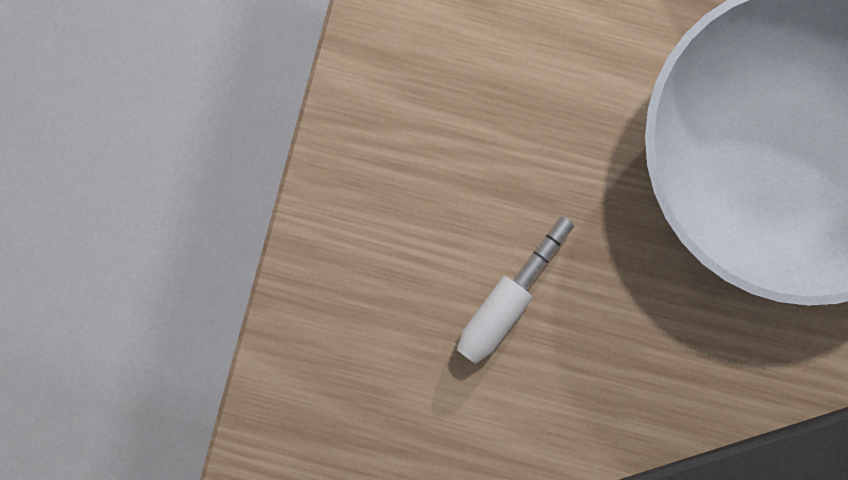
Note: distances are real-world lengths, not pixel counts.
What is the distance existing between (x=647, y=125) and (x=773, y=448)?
4.80 inches

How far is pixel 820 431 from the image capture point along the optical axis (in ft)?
1.127

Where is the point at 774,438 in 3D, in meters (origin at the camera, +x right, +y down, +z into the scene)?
(0.123, 0.070, 0.344)

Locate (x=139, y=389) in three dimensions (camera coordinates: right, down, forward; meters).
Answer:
(-0.330, 0.173, 1.137)

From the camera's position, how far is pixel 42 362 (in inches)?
44.84

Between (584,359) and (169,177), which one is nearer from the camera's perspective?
(584,359)

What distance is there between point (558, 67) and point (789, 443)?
15.7 cm

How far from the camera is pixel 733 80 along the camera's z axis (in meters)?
0.355

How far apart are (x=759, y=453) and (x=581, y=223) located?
10.2 centimetres

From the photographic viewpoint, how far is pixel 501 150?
0.360 metres

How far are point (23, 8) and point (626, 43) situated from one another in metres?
0.993

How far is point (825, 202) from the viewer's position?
0.354 metres

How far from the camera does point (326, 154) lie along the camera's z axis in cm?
36.0

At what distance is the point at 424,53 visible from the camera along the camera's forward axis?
1.188 feet

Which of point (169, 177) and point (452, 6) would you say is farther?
point (169, 177)

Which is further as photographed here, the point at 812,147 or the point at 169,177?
the point at 169,177

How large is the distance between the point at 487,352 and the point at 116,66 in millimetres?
933

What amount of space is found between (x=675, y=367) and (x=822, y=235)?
0.070 m

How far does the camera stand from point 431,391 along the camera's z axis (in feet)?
1.164

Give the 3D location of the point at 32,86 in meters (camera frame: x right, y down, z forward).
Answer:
(-0.462, -0.181, 1.158)

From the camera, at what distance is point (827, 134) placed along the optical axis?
35.6cm
